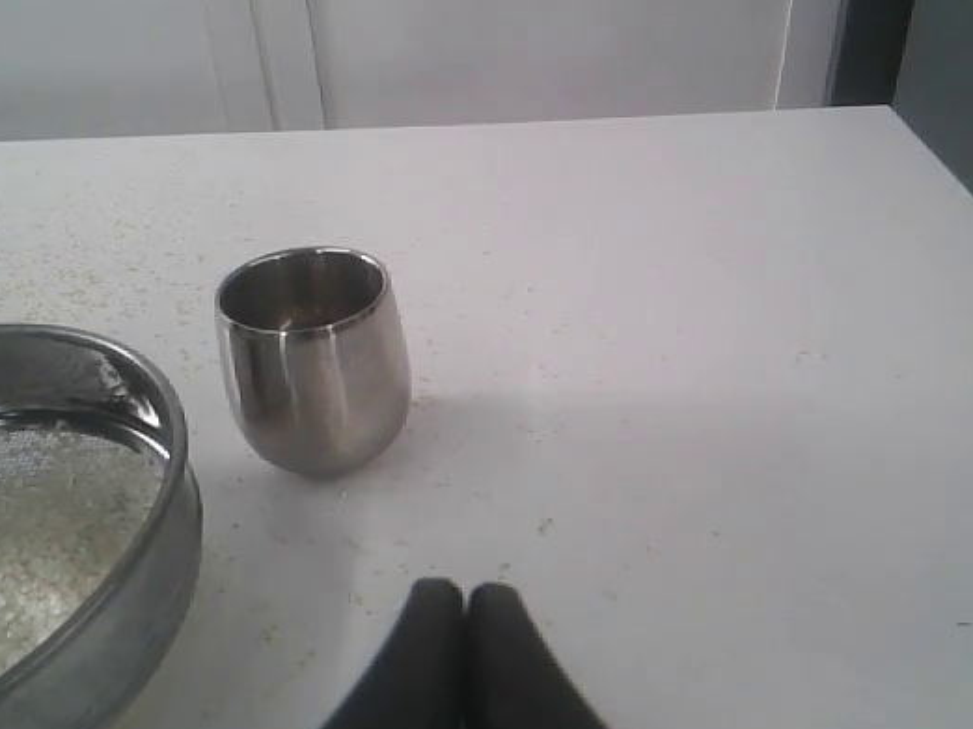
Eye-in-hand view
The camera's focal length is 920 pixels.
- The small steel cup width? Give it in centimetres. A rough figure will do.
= 7
